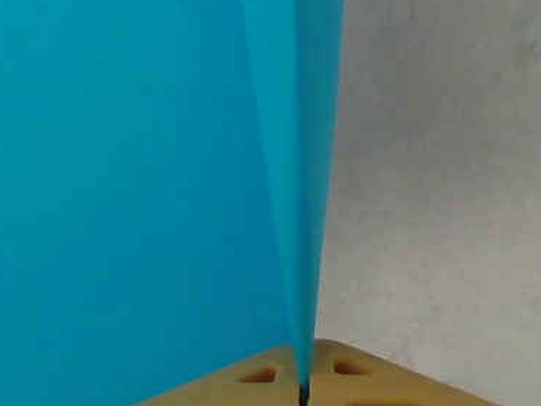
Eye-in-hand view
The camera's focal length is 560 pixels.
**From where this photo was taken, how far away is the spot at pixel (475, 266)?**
~14.8 cm

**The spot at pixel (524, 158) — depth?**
~13.6 cm

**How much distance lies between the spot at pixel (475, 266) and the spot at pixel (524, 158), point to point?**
~3.2 cm

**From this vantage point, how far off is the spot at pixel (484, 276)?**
~14.7 cm

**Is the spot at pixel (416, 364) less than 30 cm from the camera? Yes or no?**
yes

